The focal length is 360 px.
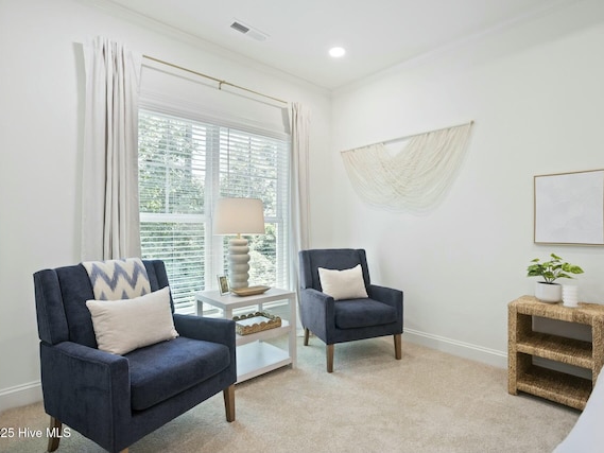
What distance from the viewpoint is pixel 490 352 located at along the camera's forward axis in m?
2.84

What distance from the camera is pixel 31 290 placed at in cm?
235

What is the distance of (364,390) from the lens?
243 cm

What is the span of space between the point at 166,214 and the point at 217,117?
3.31 ft

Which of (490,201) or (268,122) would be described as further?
(268,122)

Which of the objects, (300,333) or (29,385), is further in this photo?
(300,333)

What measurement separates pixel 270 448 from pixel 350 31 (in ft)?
9.97

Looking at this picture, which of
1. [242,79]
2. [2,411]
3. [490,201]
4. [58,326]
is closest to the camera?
[58,326]

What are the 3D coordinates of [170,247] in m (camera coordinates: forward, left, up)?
(3.02, 1.10, -0.18)

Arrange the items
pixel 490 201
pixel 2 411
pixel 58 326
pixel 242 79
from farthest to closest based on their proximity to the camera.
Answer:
pixel 242 79
pixel 490 201
pixel 2 411
pixel 58 326

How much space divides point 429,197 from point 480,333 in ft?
4.12

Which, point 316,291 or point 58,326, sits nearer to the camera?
point 58,326

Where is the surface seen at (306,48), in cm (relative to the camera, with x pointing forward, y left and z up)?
(324, -4, 163)

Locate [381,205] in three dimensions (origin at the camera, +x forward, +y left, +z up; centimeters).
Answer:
(368, -84, 22)

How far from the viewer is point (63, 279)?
1.91 m

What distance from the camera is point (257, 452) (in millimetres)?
1786

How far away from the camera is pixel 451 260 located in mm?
3117

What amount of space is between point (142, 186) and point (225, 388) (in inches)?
66.8

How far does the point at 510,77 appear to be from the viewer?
2.75m

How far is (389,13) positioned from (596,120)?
5.41 feet

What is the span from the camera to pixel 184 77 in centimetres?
306

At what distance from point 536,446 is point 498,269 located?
136 centimetres

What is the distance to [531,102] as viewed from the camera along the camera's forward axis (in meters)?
2.64
